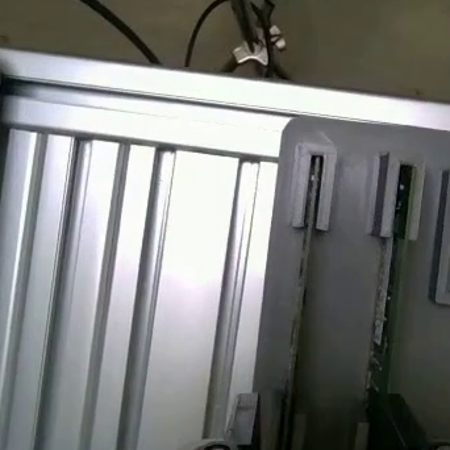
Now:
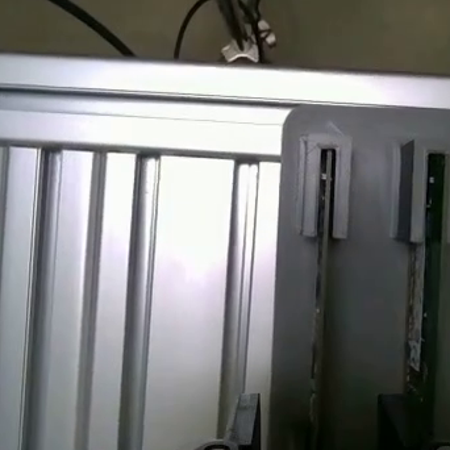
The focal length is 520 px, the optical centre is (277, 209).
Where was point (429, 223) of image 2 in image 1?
[397, 222]
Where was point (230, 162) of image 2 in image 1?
[236, 160]
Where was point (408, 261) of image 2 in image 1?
[378, 253]
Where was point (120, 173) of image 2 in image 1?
[140, 164]
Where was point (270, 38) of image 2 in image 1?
[280, 43]
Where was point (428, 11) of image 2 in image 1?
[434, 26]
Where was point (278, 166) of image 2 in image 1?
[275, 166]
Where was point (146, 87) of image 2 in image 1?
[168, 91]
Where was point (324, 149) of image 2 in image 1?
[314, 155]
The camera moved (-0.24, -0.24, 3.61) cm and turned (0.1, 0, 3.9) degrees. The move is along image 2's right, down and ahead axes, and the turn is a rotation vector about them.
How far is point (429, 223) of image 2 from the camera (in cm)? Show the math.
Same point in image 1: (397, 222)
Lens distortion: small
Corrected for the turn = (397, 222) rotated by (-0.1, 0, -3.9) degrees = (398, 215)
Disparity in x = 398 - 429 = -31 px
Pixels from centre = 398 - 277 = 121 px
Depth = (focal length * move right - pixels from centre * move ahead) / disparity = (520 * (-0.24) - 121 * 3.61) / (-31) = (-124.8 - 436.81) / (-31) = -561.61 / (-31) = 18.1 cm
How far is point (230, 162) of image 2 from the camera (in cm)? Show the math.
Same point in image 1: (236, 160)
Lens distortion: small
Corrected for the turn = (236, 160) rotated by (-0.1, 0, -3.9) degrees = (233, 164)
Disparity in x = 233 - 230 = 3 px, too small to triangulate
Depth: about 20.7 cm
